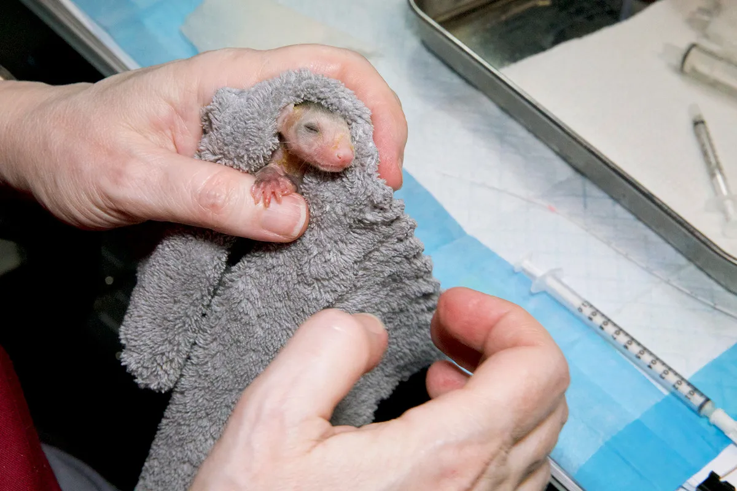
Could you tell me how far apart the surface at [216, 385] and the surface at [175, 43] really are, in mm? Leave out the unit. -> 191
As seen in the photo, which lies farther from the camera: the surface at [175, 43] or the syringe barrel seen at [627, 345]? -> surface at [175, 43]
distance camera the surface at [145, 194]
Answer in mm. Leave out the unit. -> 180
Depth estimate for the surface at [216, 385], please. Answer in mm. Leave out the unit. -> 189
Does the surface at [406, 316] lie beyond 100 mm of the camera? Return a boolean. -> true
